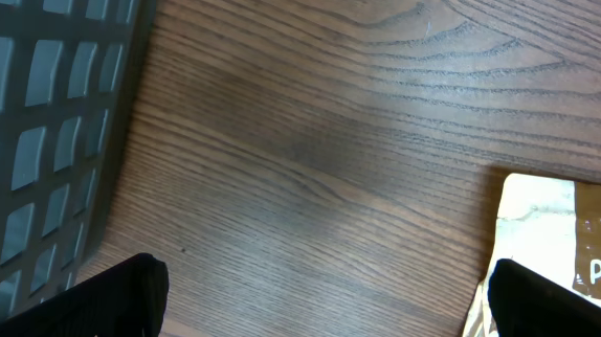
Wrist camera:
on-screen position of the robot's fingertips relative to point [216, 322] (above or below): above
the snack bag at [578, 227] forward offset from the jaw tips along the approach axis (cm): 8.8
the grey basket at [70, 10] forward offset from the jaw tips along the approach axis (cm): 7.1
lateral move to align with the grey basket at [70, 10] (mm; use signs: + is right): -98
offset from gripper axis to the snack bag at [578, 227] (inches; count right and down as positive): 5.9, 2.1
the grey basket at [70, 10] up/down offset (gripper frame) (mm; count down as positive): -65
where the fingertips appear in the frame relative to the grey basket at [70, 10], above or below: below
